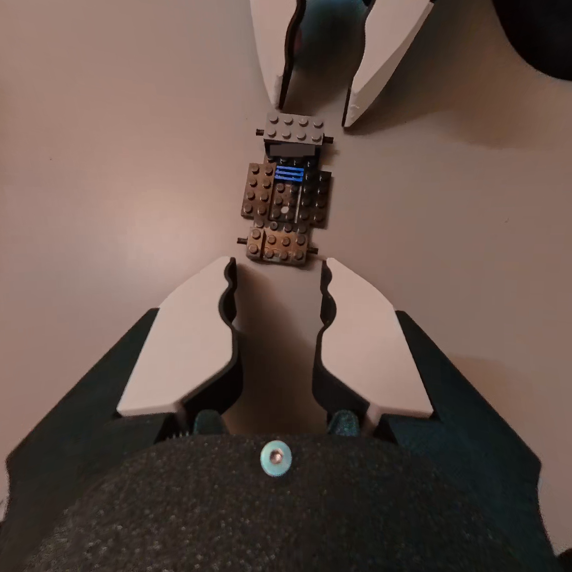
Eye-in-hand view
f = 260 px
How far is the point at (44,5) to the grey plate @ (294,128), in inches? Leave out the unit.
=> 7.9
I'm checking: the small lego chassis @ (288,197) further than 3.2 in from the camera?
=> Yep.
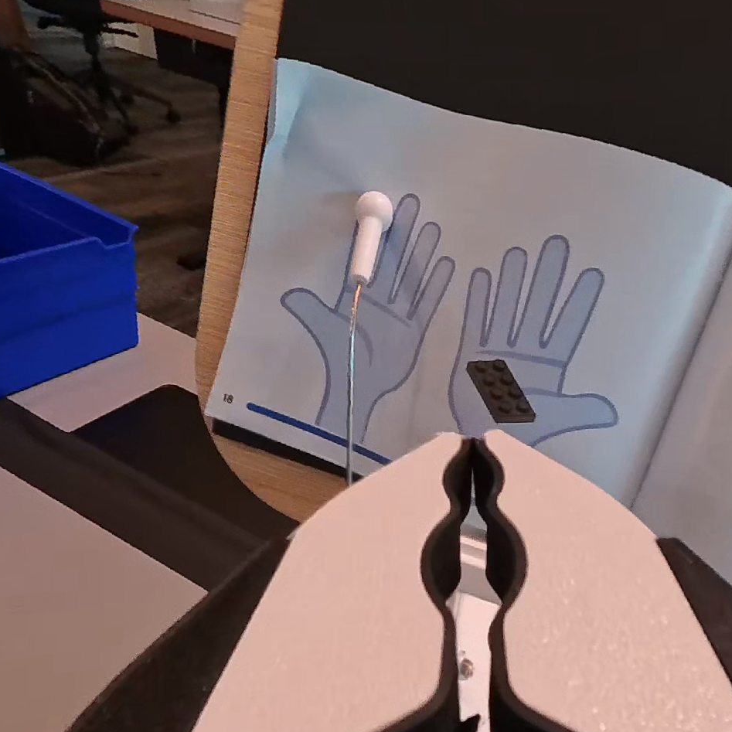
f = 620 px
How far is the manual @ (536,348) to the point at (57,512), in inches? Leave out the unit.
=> 14.1
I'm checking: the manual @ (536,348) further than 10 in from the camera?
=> Nope.
